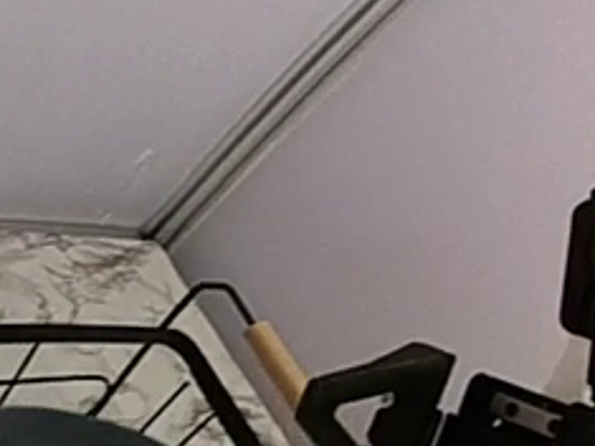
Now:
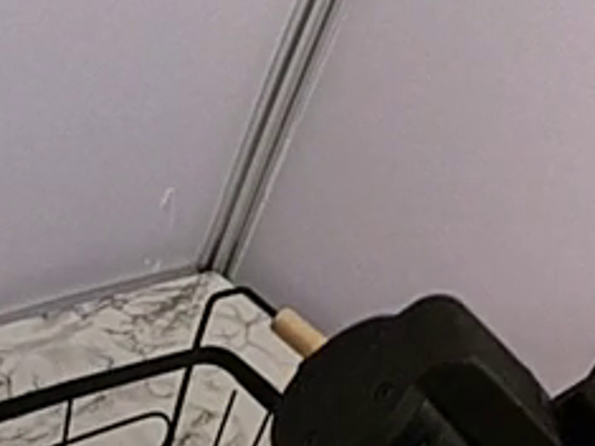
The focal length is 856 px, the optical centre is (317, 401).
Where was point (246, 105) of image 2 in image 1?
[249, 97]
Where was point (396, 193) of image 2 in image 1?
[360, 232]
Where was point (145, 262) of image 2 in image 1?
[97, 211]
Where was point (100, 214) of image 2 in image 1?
[77, 152]
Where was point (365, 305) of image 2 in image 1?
[292, 325]
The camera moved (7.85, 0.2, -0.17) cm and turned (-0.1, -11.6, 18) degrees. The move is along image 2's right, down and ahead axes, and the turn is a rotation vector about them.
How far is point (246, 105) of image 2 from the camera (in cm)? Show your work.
In image 1: (249, 97)
Lens distortion: too large to triangulate
Depth ~ 84.6 cm
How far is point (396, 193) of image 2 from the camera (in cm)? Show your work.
In image 1: (360, 232)
Lens distortion: small
Corrected for the turn = (360, 232) rotated by (0.1, 11.6, -18) degrees = (478, 194)
Parallax in x = 478 - 396 = 82 px
Pixels from centre = 478 - 317 = 161 px
Depth = (focal length * move right - pixels from centre * move ahead) / parallax = (856 * 7.85 - 161 * (-0.17)) / 82 = (6719.6 - (-27.37)) / 82 = 6746.97 / 82 = 82.3 cm
